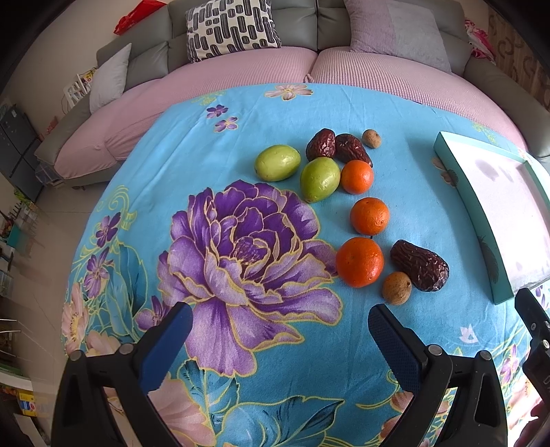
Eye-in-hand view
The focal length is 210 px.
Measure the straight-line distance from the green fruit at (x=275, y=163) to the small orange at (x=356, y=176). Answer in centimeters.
Looks like 8.0 centimeters.
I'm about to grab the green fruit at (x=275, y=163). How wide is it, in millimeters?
48 millimeters or so.
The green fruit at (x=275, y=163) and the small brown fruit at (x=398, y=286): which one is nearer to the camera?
It's the small brown fruit.
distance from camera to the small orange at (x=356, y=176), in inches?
Approximately 7.3 inches.
